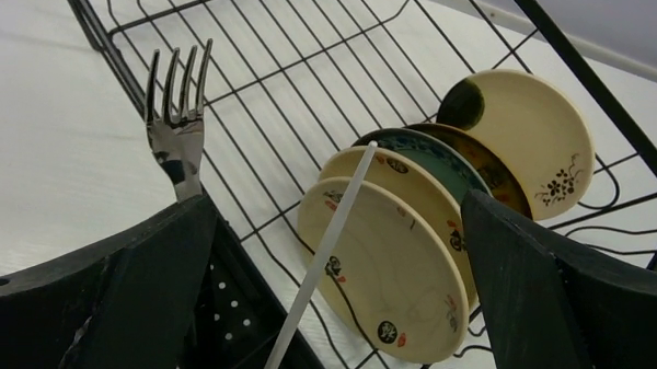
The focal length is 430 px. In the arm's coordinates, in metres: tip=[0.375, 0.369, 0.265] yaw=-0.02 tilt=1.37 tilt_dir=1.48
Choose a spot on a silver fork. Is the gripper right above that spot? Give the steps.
Silver fork: pixel (173, 131)
Going straight down, the gripper lands at: (256, 299)
Gap right in the picture ≈ -0.061 m
Gap up in the picture ≈ 0.038 m
Picture right, in the arm's axes = (cos(yaw), sin(yaw)) = (cos(-0.02), sin(-0.02)) = (1.000, -0.020)
Picture up, in the arm's axes = (-sin(yaw), cos(yaw)) = (0.020, 1.000)
Move = gap right * picture right + gap up * picture up = -0.061 * (1.000, -0.020) + 0.038 * (0.020, 1.000) = (-0.060, 0.039) m
Goal = tip + move = (0.375, 0.369) + (-0.060, 0.039) = (0.315, 0.408) m
Distance to move = sqrt((-0.060)^2 + 0.039^2) = 0.072 m
Lined up (within 0.02 m)? 0.072 >= 0.02, so no
